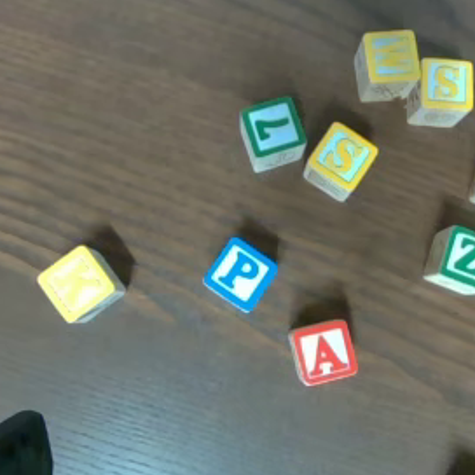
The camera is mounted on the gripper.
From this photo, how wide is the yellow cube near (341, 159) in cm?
3.0
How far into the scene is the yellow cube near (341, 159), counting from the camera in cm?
31.4
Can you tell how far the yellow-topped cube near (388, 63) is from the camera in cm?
32.3
